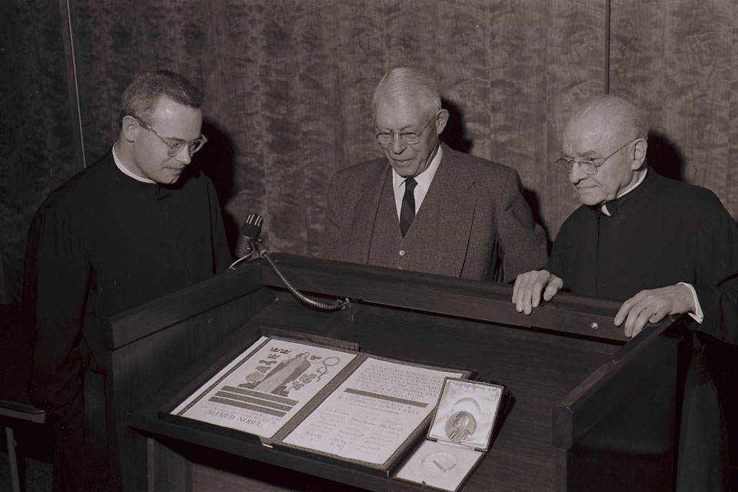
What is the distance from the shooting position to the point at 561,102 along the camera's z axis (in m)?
3.86

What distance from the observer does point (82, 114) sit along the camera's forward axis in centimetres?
515

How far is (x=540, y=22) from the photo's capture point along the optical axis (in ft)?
12.6

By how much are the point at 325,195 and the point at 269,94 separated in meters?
0.66

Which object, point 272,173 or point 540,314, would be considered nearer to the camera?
point 540,314

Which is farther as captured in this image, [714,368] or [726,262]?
[714,368]

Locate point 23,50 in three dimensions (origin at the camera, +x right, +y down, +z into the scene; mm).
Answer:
(-2198, -1244, 5176)

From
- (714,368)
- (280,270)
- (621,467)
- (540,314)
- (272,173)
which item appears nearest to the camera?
(621,467)

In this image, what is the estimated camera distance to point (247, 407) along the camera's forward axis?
2148mm

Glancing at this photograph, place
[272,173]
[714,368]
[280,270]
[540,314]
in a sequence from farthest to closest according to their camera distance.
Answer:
[272,173]
[714,368]
[280,270]
[540,314]

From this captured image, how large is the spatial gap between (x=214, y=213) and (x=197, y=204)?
0.11 metres

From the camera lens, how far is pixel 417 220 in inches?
130

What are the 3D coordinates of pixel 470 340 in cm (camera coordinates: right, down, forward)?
(30, 28, 239)

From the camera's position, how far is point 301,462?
1.94 m

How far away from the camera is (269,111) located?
15.3 feet

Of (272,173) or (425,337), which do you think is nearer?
(425,337)

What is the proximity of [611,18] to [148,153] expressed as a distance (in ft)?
7.02

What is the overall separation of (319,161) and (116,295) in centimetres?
179

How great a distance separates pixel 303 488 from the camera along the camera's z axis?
259 cm

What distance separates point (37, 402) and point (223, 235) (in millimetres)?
1013

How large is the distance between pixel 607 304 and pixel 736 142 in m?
1.82

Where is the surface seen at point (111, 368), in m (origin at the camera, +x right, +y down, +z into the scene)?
(-0.68, 0.32, 2.16)

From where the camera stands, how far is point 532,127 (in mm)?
3963
